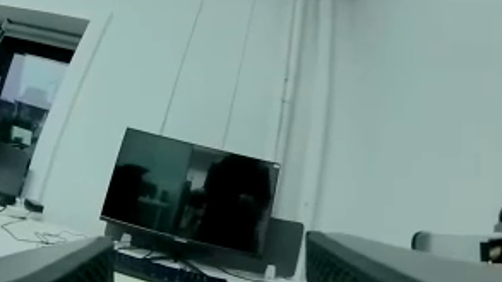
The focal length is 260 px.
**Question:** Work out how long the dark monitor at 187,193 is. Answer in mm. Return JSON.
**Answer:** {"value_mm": 594}

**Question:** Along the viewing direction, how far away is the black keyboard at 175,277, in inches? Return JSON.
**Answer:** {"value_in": 27.6}

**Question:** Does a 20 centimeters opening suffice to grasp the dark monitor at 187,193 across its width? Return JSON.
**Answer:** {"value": false}

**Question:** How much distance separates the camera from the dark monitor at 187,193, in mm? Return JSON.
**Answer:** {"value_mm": 919}

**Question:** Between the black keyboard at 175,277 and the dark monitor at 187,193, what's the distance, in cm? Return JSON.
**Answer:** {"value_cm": 29.9}

